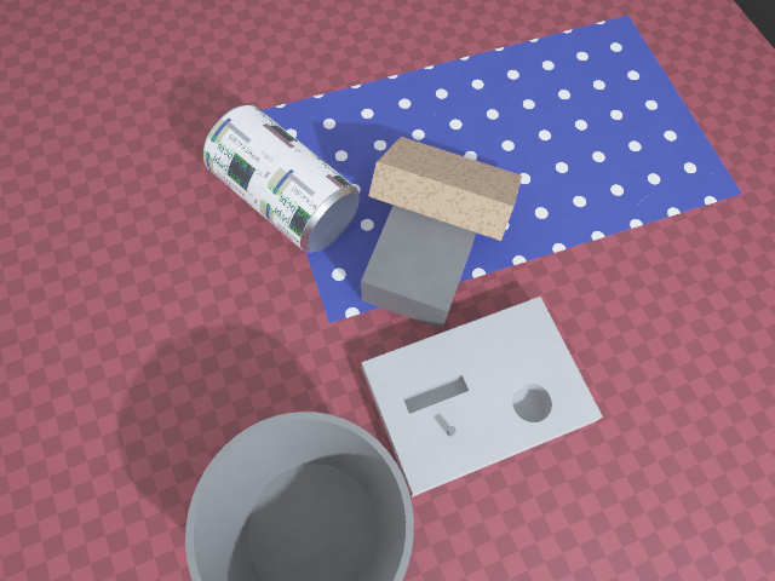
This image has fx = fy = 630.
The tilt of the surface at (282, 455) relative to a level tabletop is 75 deg.
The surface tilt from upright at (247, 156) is 64 deg.
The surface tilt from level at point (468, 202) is 54 deg.
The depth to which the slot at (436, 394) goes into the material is 13 millimeters.
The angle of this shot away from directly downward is 22 deg.
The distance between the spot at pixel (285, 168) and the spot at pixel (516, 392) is 248 millimeters.
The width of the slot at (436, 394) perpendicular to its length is 13 millimeters.
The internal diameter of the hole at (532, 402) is 29 millimeters.
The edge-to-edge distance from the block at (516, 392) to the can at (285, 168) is 100 millimeters.
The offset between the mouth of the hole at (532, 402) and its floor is 18 millimeters.
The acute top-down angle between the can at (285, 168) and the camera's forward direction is 51 deg.
